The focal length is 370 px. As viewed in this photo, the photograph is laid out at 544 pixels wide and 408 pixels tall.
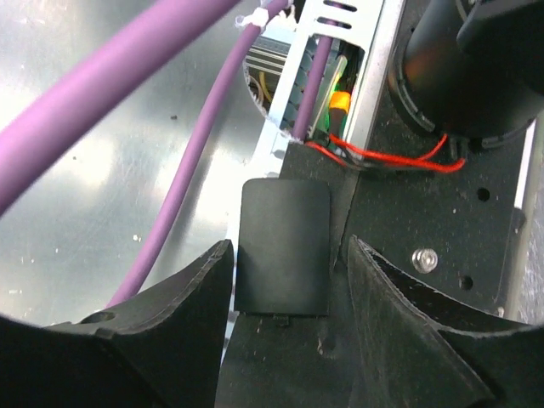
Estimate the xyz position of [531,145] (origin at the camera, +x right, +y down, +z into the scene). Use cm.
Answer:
(12.8, -2.9, 17.2)

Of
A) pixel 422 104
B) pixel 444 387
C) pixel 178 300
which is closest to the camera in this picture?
pixel 444 387

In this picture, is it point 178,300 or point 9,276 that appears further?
point 9,276

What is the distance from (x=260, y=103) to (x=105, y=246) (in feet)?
0.310

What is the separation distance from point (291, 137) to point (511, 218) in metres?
0.106

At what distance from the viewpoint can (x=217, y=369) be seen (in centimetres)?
11.7

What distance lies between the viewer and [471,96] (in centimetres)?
13.1

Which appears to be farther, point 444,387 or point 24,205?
point 24,205

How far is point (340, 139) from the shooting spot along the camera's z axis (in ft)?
0.542

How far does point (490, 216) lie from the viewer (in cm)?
15.7

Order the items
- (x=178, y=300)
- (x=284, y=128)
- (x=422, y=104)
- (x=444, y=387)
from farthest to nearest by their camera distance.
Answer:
(x=284, y=128) → (x=422, y=104) → (x=178, y=300) → (x=444, y=387)

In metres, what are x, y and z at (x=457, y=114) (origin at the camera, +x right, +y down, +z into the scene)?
(0.074, -0.036, 0.141)

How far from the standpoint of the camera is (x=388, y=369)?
8.5 centimetres

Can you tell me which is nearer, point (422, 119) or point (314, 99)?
point (422, 119)

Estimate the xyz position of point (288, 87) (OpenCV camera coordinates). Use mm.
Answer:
(8, -57, 178)

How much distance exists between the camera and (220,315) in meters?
0.121

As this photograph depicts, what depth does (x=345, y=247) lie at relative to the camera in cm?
15.6

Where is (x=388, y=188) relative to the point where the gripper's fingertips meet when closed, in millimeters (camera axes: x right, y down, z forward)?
(44, -25, 11)

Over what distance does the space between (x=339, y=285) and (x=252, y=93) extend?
0.318ft

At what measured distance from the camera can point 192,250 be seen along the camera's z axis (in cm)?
16.2

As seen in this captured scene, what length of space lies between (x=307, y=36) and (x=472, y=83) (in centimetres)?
8.8

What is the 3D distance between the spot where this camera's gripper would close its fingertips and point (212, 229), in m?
0.037

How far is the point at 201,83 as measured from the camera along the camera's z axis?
17.7 centimetres

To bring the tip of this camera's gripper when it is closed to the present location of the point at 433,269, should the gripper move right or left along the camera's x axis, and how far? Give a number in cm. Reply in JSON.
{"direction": "right", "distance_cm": 6.2}

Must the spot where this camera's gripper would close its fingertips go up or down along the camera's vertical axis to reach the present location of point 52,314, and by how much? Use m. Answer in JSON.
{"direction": "down", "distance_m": 0.028}

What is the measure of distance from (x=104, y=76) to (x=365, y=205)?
12.7cm

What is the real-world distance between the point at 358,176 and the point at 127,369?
127mm
